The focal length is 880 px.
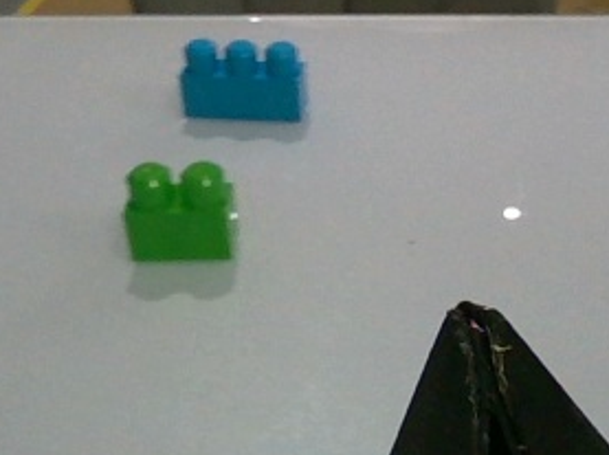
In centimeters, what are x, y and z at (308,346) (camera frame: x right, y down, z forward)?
(0.3, 6.4, 49.6)

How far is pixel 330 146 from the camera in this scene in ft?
2.18

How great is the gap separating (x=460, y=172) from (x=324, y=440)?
0.26 metres

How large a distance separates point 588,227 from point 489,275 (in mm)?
86

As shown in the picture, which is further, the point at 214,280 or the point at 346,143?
the point at 346,143

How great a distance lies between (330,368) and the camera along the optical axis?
0.48 meters

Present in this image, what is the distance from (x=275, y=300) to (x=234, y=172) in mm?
144

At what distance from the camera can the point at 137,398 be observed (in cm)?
47.2

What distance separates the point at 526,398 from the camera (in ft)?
0.27

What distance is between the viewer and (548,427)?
80mm

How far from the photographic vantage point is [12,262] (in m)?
0.57

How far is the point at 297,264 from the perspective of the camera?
0.55 meters

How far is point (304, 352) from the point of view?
1.612ft

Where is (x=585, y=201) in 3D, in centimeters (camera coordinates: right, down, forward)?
(19.4, -1.8, 59.4)

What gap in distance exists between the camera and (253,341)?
1.641 feet

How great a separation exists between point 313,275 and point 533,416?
0.46m

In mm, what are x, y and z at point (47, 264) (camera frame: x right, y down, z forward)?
(-160, 22, 569)

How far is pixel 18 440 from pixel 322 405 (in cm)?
15.0

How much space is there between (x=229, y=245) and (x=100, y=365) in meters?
0.11
